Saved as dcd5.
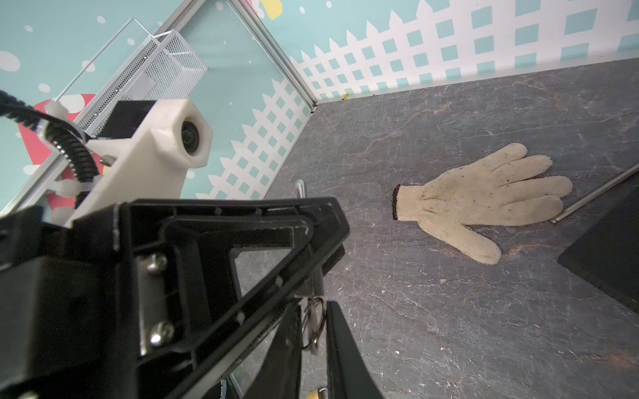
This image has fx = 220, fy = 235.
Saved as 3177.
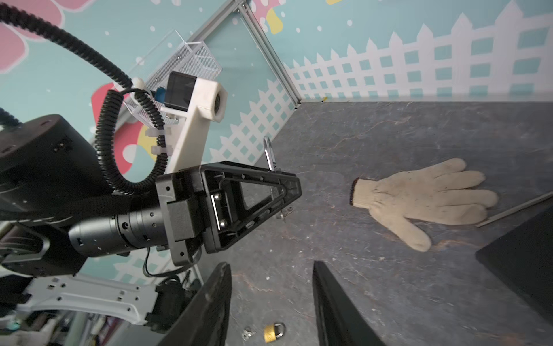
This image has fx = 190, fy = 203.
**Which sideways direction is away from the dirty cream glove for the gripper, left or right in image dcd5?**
left

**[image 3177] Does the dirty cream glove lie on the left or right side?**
right

